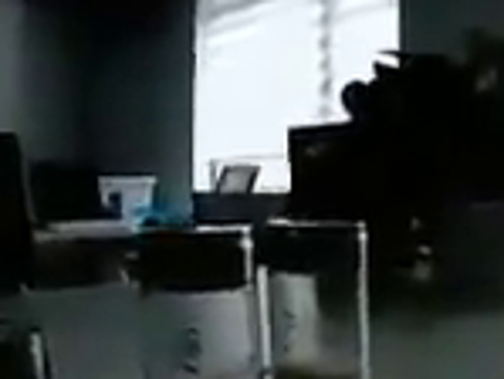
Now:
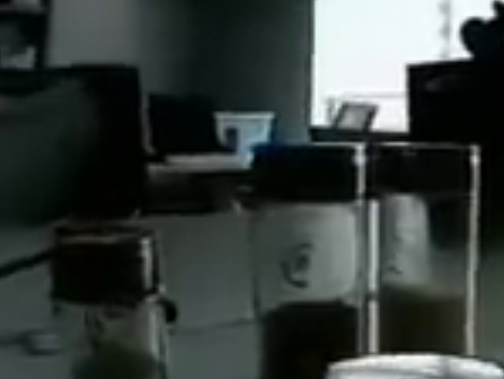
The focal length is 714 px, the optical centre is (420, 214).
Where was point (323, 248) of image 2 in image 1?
[213, 332]
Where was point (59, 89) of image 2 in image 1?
out of view
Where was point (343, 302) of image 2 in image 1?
out of view
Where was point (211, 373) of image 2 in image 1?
out of view
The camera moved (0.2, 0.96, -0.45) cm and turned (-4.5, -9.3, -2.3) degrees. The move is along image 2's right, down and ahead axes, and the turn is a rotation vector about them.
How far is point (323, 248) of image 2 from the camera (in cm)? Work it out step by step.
Match in image 1: (213, 332)
Lens distortion: too large to triangulate
Depth ≈ 30.8 cm
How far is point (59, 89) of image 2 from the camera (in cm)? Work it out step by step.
Match in image 1: out of view, so can't triangulate
Depth ≈ 103.6 cm
